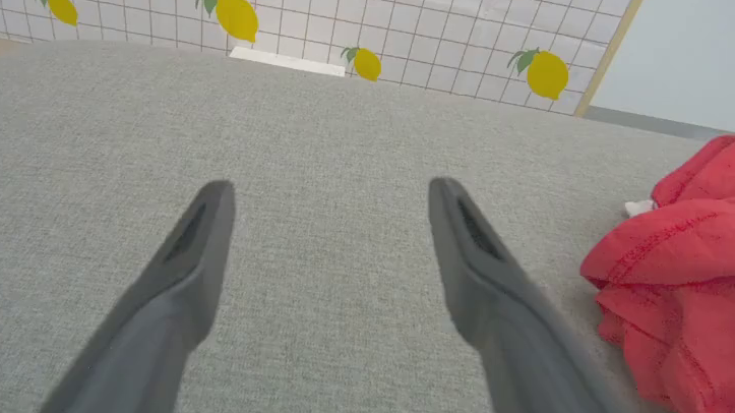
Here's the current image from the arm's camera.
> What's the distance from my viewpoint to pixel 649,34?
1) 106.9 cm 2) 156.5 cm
1
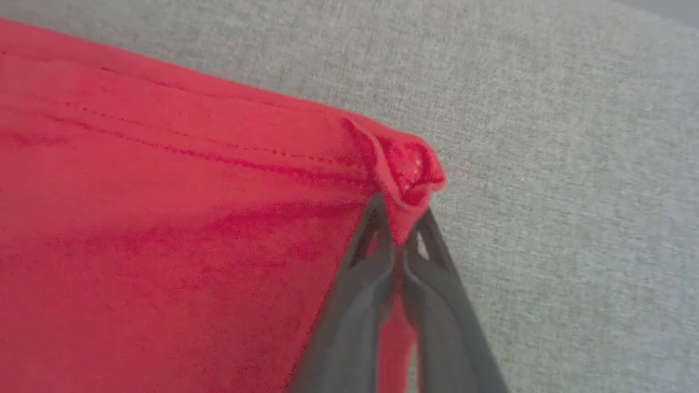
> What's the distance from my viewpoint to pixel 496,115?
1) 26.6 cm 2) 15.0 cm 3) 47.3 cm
2
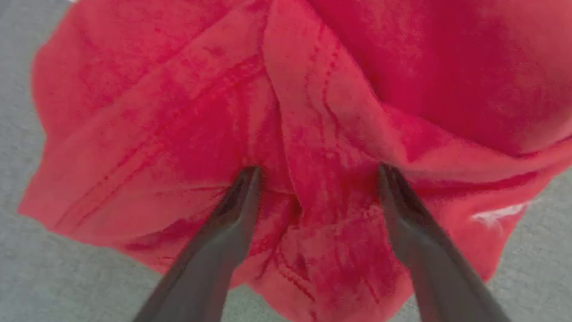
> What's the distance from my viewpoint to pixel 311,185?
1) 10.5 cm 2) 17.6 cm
1
